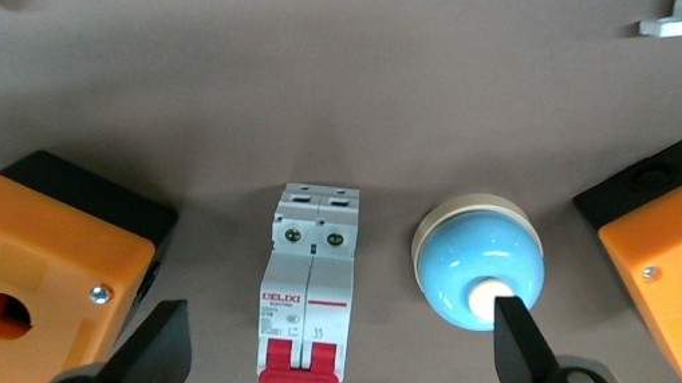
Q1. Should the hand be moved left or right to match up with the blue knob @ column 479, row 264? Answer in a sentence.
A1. For alignment with the blue knob @ column 479, row 264, the direction of travel is right.

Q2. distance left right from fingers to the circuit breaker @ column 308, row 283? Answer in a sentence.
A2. The off-center distance of the circuit breaker @ column 308, row 283 from the gripper centerline is 1.5cm left.

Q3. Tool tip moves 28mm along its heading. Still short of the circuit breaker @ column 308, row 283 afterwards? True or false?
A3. true

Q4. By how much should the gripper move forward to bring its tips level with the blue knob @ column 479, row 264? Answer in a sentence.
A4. For the fingertips to be even with the blue knob @ column 479, row 264, the arm must advance 6.2cm.

